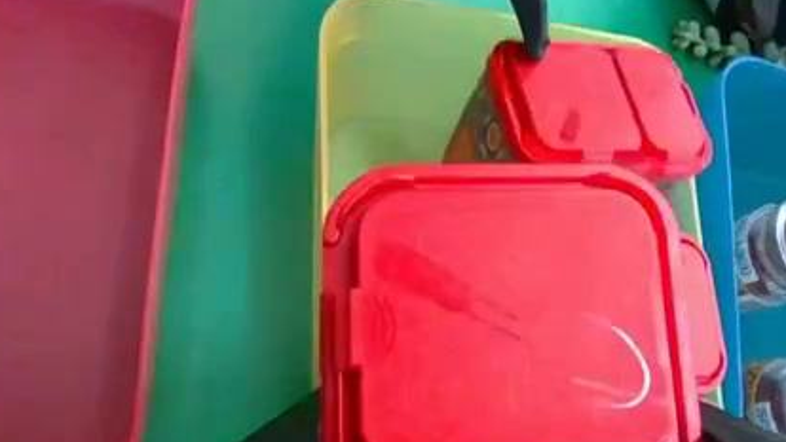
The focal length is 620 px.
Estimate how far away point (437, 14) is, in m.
0.205
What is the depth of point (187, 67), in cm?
22.2
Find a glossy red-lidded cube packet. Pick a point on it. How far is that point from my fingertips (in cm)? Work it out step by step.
Where the fingertips would meet: at (500, 397), depth ≈ 10.9 cm
Glossy red-lidded cube packet: at (509, 384), depth ≈ 7.5 cm
Ahead = object depth − fingertip depth = 7.5 − 10.9 = -3.4 cm
Right of the fingertips ≈ -0.2 cm
Down from the fingertips ≈ -0.7 cm
Distance = √(ahead² + right² + down²) = √((-3.4)² + (-0.2)² + (-0.7)²) = 3.5 cm
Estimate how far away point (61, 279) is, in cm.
19.7
